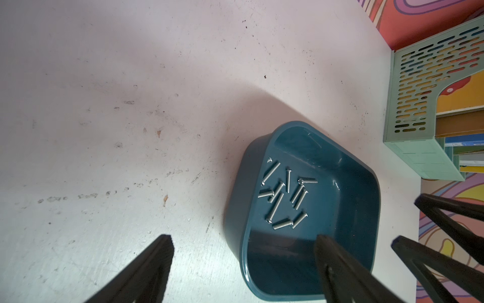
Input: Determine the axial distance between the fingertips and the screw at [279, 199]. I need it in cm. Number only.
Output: 12.4
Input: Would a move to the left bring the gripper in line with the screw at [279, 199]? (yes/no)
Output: no
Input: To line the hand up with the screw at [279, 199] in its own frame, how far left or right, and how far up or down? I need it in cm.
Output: right by 5.4, then down by 8.2
